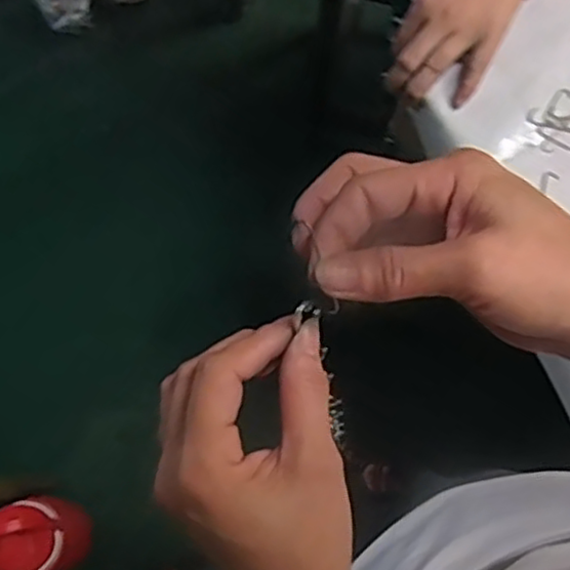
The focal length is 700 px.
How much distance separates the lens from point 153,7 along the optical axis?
1431mm

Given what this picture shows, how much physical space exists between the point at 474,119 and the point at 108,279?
0.89 metres

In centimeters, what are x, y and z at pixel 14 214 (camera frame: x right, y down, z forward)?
(-47.6, -12.1, 125.0)

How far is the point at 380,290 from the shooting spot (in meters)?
0.25

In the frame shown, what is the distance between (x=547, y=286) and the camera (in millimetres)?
243

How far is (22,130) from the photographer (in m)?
1.28

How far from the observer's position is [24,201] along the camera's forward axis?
1.26 meters

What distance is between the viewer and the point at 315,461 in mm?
259

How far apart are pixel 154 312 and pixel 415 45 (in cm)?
88.2

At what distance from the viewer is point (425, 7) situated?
54.9cm

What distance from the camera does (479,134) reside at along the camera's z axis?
563mm

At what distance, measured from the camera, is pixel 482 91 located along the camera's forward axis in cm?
56.0

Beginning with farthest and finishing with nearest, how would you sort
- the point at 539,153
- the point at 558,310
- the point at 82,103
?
the point at 82,103 → the point at 539,153 → the point at 558,310

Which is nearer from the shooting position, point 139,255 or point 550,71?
point 550,71

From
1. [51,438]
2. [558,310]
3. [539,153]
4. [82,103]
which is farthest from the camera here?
[82,103]

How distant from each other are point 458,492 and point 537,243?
0.844ft

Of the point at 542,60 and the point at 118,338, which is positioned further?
the point at 118,338

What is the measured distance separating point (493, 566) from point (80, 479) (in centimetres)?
102.3

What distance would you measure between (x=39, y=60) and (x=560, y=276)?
132.6 cm

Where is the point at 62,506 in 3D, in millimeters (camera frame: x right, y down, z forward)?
(-355, 355, 1093)

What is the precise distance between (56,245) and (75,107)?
0.28 m

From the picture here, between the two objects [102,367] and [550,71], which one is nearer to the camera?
[550,71]

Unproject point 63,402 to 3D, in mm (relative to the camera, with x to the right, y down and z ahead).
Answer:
(-401, 214, 1253)
